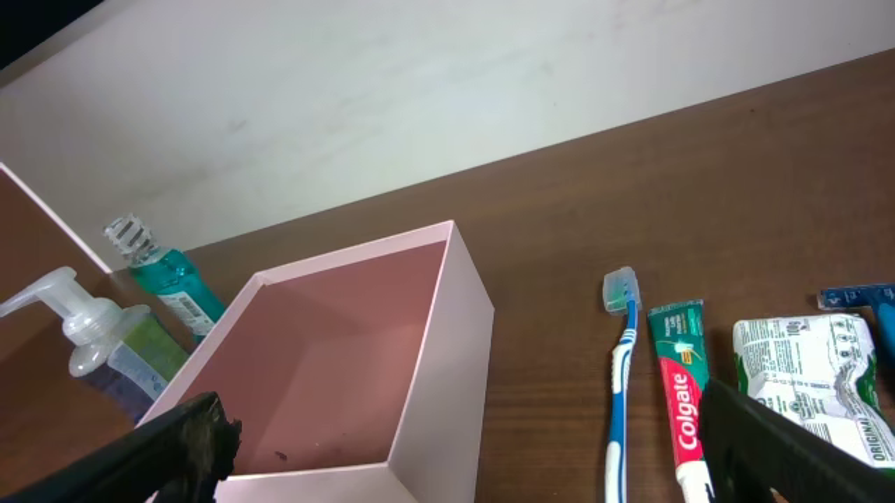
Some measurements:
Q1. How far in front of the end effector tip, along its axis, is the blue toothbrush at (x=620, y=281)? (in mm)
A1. 221 mm

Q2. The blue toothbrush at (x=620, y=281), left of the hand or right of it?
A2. right

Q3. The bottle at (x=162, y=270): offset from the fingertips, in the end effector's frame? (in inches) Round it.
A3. 10 in left, then 5 in down, then 12 in forward

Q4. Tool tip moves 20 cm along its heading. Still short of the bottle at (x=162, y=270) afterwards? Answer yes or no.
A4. yes

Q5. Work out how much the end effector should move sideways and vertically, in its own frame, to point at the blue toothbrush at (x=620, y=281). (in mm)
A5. 127 mm right, then 87 mm down

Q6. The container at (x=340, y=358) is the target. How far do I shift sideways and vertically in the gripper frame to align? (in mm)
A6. 95 mm left, then 189 mm down

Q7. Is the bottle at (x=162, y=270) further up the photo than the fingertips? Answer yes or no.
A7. yes

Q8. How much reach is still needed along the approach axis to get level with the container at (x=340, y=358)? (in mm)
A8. 260 mm

